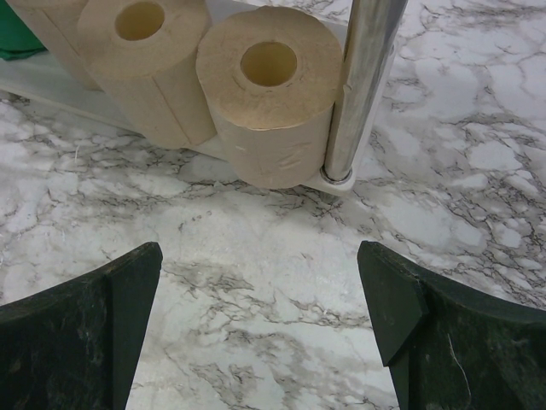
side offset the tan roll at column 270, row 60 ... 0.6 centimeters to the right
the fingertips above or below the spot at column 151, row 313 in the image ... above
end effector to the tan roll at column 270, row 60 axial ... 17.1 centimeters
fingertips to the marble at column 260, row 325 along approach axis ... 4.6 centimeters
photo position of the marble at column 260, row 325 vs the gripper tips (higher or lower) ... lower
